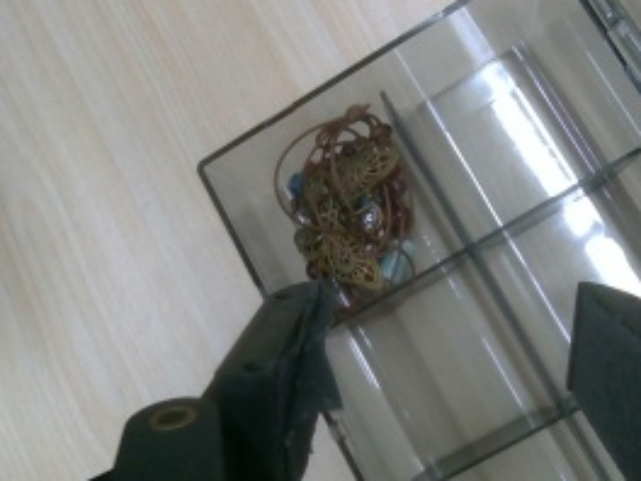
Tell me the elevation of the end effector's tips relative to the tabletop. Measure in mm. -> Approximately 80 mm.
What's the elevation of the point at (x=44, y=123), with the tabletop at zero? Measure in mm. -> Approximately 0 mm.
